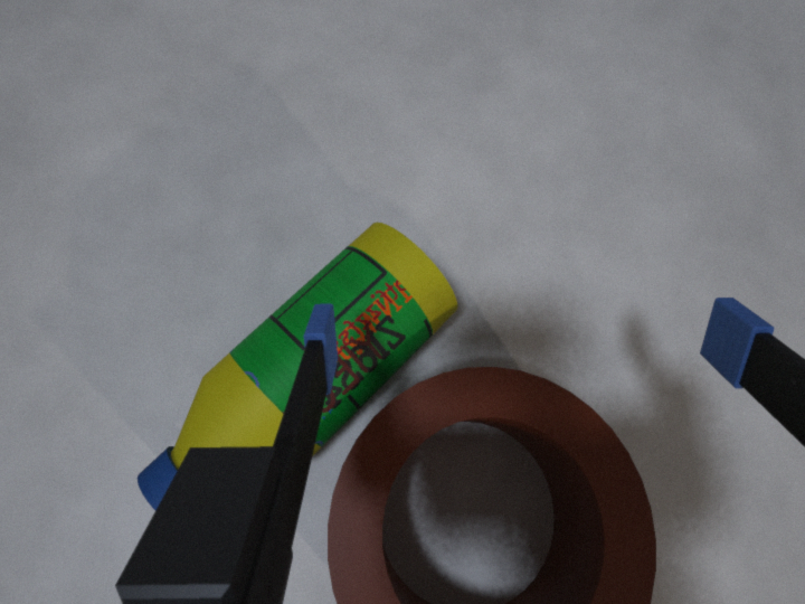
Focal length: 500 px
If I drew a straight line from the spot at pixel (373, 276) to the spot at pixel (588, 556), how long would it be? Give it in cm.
12.7 cm.
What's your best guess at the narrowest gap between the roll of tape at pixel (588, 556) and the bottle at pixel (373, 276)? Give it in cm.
0.6 cm.
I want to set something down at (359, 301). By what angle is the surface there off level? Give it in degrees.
2 deg.
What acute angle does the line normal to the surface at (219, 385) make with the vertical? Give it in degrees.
33 deg.
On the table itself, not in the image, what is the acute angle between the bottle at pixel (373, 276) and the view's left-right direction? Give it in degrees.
46 deg.
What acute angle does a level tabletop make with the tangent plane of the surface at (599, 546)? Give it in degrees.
88 deg.
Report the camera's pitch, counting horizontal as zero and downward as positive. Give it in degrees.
74 deg.
